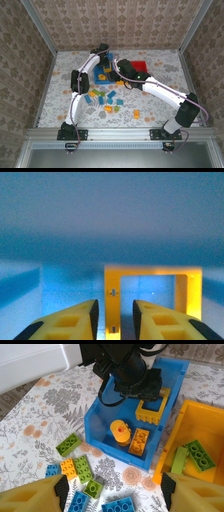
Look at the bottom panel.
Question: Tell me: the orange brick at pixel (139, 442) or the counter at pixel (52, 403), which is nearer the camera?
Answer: orange brick

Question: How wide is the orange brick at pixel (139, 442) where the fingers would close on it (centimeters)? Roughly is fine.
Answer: 3

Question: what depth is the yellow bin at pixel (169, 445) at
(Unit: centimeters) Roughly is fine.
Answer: 25

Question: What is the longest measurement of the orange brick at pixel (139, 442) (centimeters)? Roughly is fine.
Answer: 6

